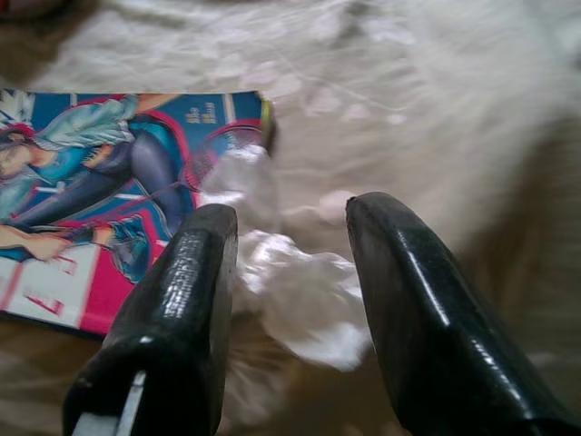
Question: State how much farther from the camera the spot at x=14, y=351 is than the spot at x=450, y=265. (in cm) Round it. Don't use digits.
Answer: eleven centimetres

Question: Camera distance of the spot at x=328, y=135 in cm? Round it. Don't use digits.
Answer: twenty centimetres

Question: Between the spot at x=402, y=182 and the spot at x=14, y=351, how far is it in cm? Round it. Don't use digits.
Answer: twenty centimetres

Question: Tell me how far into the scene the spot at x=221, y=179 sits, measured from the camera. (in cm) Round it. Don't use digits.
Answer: sixteen centimetres

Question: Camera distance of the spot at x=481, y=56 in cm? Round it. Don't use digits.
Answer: nineteen centimetres

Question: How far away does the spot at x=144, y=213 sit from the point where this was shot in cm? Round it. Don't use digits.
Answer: eighteen centimetres

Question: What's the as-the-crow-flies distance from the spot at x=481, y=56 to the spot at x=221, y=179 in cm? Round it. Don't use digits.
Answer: sixteen centimetres

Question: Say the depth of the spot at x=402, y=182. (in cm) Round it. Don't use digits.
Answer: seventeen centimetres

